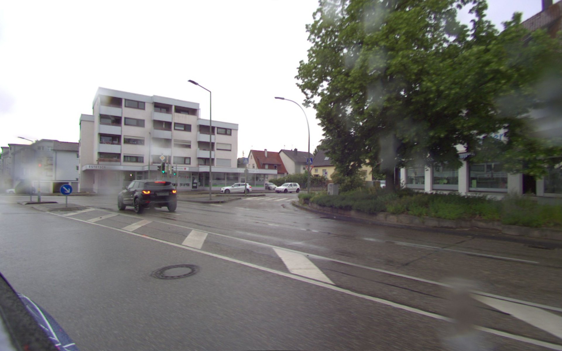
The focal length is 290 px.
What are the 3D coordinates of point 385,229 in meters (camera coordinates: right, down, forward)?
(4.35, 2.14, 11.63)

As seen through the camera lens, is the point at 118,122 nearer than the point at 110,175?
Yes

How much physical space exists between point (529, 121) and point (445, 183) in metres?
15.1

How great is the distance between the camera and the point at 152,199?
13643 mm

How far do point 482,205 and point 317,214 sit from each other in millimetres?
7209

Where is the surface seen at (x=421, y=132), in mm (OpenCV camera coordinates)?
(5355, -1486, 10757)

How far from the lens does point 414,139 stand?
13338 millimetres

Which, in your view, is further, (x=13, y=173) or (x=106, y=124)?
(x=13, y=173)

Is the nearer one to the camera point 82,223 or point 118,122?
point 82,223

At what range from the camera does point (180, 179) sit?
45.7 meters

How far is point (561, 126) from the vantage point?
11.6m

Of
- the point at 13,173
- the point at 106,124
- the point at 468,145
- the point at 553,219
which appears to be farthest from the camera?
the point at 13,173

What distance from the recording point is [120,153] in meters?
44.6

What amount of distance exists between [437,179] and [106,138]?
45312 mm

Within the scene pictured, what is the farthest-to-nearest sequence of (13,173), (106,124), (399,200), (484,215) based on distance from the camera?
(13,173) → (106,124) → (399,200) → (484,215)

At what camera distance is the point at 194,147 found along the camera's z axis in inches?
1989

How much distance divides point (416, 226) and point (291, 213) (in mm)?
7014

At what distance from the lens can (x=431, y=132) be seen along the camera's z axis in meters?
10.7

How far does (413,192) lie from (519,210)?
15.9ft

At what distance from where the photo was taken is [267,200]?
2642cm

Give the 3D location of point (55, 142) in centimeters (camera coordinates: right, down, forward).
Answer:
(-5711, -815, 7529)

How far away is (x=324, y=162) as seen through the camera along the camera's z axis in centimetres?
5803

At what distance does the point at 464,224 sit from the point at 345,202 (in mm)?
5160
